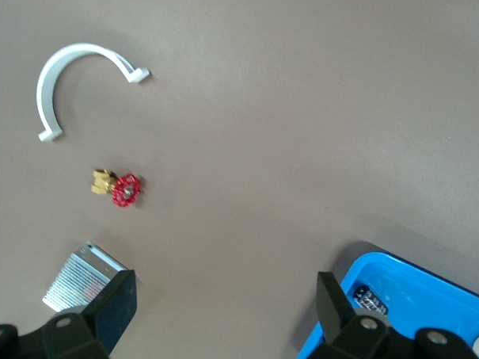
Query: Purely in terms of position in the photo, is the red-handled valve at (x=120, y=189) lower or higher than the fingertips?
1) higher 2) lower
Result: 1) higher
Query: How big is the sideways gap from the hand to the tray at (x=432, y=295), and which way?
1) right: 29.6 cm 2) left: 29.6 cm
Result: 1) right: 29.6 cm
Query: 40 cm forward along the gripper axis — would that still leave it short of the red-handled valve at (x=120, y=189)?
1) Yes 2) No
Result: 2) No
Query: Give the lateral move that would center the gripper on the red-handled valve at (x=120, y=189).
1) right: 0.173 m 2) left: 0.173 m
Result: 2) left: 0.173 m
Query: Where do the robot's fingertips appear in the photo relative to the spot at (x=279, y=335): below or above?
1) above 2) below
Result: 1) above
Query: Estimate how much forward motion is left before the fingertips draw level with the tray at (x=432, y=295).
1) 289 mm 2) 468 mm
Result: 1) 289 mm
